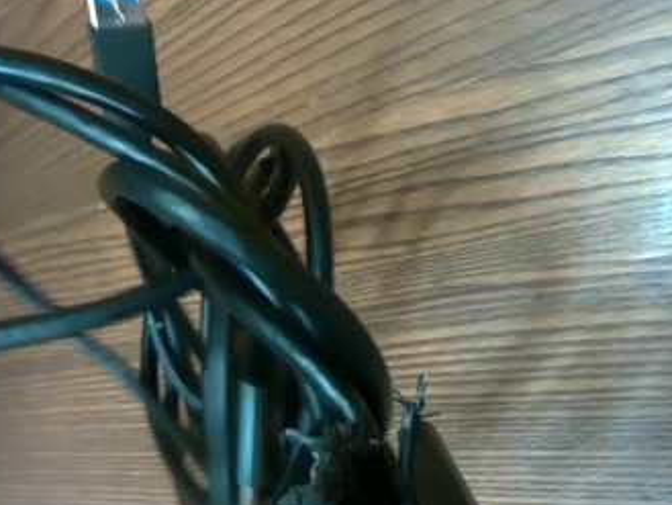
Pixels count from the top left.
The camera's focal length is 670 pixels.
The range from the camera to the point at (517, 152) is 22.5 cm.
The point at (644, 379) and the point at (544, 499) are 5.6 cm apart.
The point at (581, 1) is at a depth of 21.0 cm.
